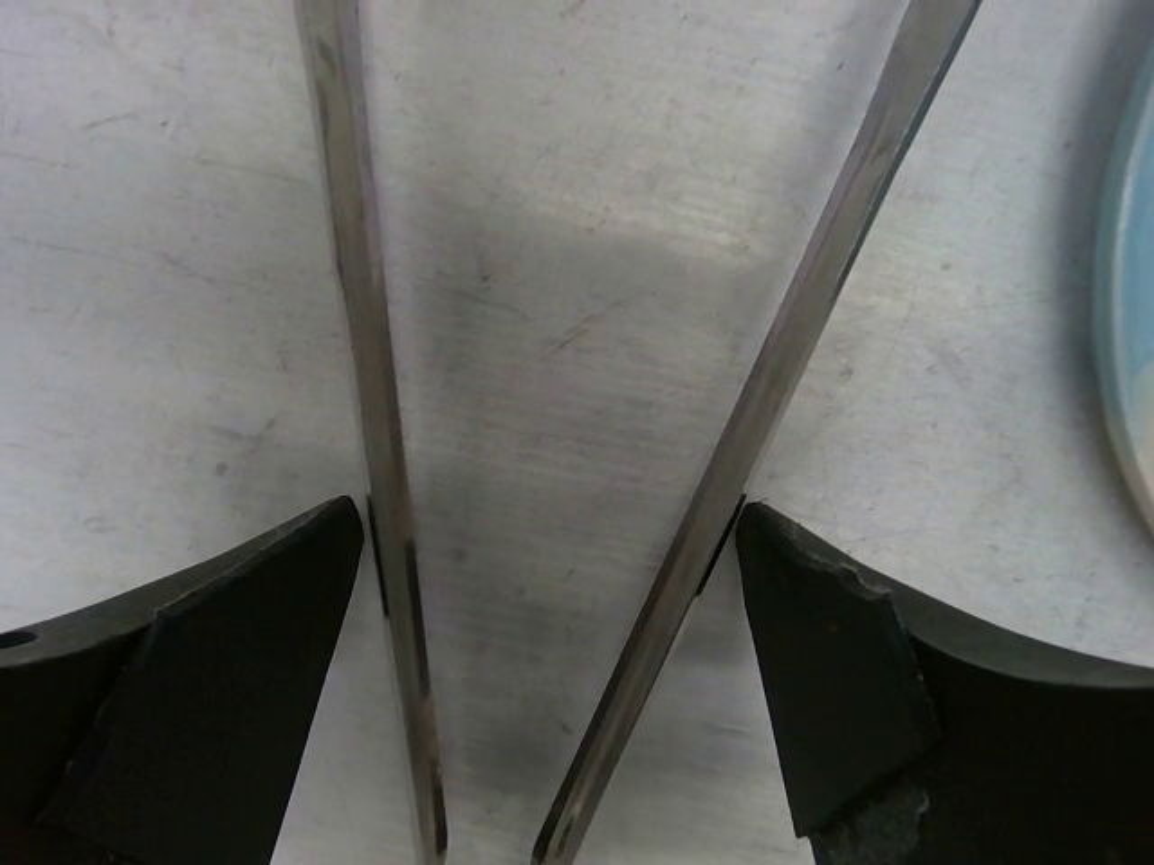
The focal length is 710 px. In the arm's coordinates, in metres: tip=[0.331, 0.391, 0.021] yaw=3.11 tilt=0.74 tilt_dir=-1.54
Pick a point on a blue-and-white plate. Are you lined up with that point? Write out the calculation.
Blue-and-white plate: at (1124, 292)
Spot straight below the gripper: (548, 519)
Gap right in the image ~ 0.108 m
Gap up in the image ~ 0.047 m
Image right, in the arm's axes = (cos(yaw), sin(yaw)) = (cos(3.11), sin(3.11)) = (-1.000, 0.032)
Image up, in the arm's axes = (-sin(yaw), cos(yaw)) = (-0.032, -1.000)
Move = gap right * image right + gap up * image up = 0.108 * (-1.000, 0.032) + 0.047 * (-0.032, -1.000) = (-0.110, -0.044) m
Goal = tip + move = (0.331, 0.391) + (-0.110, -0.044) = (0.221, 0.347) m
Distance to move = sqrt((-0.110)**2 + (-0.044)**2) = 0.118 m
Lined up (within 0.02 m)? 0.118 >= 0.02, so no
